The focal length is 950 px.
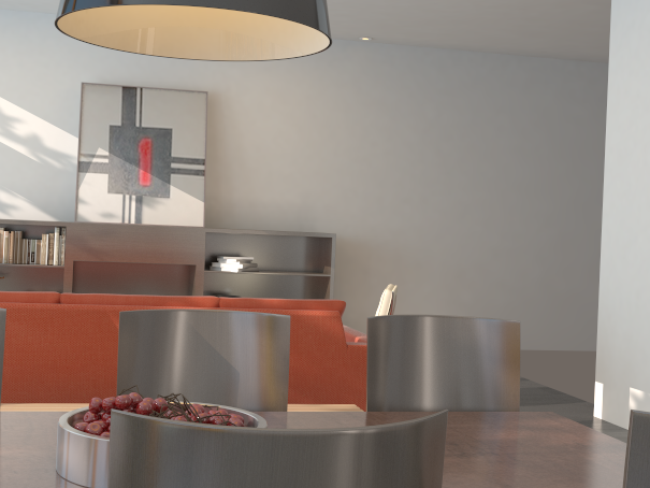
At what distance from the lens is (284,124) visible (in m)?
9.61

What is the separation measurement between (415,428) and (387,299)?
16.4ft

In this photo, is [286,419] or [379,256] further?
[379,256]

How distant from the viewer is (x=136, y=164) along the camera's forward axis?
29.5 feet

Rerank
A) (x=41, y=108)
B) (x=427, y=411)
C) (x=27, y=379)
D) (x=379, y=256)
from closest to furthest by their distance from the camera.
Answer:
(x=427, y=411) < (x=27, y=379) < (x=41, y=108) < (x=379, y=256)

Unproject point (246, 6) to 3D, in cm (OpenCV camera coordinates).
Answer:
(-14, -43, 171)

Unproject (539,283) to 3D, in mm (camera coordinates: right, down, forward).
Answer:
(2312, 421, 10314)

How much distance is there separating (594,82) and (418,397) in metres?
8.30

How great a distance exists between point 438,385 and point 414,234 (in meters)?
7.12

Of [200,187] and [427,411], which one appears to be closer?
[427,411]

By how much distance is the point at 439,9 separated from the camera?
820 cm

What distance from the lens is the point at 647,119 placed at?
6117mm

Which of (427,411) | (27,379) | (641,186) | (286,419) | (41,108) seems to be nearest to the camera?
(286,419)

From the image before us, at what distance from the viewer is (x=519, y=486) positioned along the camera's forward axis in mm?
1954

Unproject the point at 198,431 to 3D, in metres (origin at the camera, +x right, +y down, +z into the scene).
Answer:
(-0.16, 0.23, 1.19)

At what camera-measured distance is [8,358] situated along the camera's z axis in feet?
14.6

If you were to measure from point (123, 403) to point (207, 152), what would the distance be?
25.1 feet

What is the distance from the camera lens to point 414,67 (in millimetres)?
9912

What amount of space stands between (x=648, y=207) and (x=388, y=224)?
13.4 feet

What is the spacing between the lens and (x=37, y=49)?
9.02 metres

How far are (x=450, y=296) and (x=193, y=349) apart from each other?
7.55 meters

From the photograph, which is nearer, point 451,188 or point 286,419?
point 286,419

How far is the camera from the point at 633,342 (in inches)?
244
